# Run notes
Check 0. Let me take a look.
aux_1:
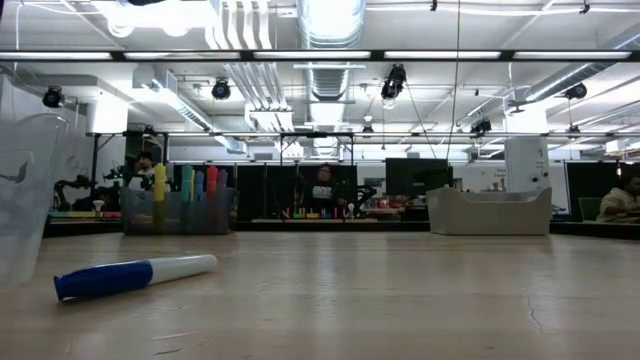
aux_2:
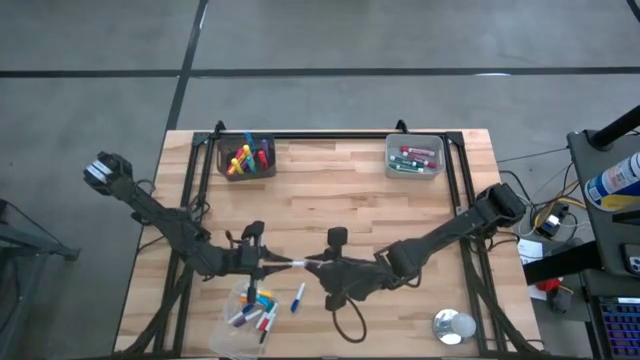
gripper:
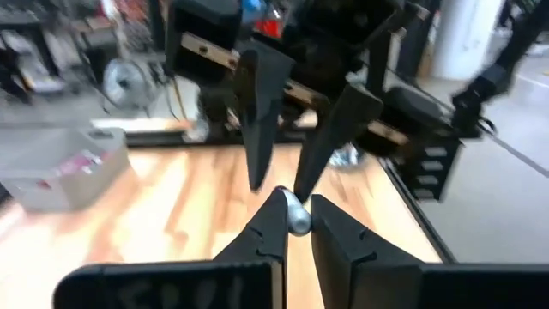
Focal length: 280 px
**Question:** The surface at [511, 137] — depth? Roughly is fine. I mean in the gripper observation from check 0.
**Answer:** 238 cm.

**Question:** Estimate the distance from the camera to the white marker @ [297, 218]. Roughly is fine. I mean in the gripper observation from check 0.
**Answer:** 10 cm.

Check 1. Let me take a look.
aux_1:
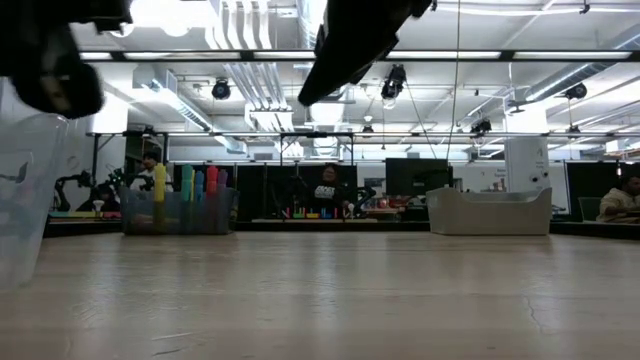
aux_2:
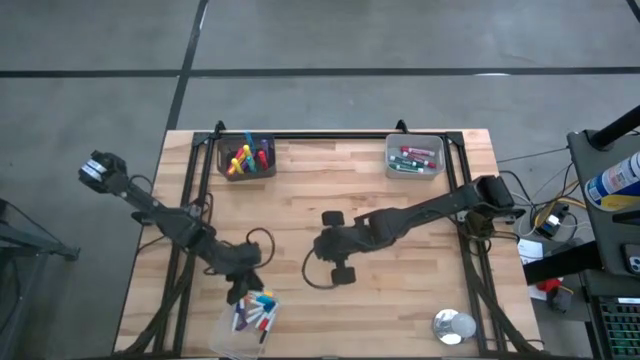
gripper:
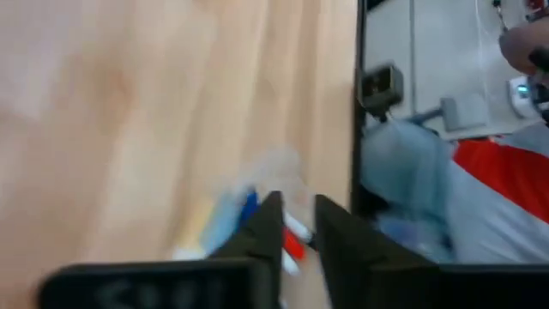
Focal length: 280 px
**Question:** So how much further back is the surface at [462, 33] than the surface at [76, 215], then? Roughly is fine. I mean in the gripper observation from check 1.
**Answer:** 298 cm.

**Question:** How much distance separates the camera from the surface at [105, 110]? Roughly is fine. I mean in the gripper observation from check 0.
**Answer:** 327 cm.

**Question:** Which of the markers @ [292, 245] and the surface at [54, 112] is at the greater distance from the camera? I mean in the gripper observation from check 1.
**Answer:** The markers @ [292, 245].

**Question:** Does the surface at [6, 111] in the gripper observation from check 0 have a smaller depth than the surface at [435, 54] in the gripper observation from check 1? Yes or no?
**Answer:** No.

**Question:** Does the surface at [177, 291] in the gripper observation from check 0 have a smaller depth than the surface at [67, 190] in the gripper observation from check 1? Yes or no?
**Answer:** Yes.

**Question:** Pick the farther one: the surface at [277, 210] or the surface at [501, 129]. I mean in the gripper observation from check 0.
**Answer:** The surface at [501, 129].

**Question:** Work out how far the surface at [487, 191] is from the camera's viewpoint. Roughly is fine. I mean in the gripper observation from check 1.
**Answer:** 61 cm.

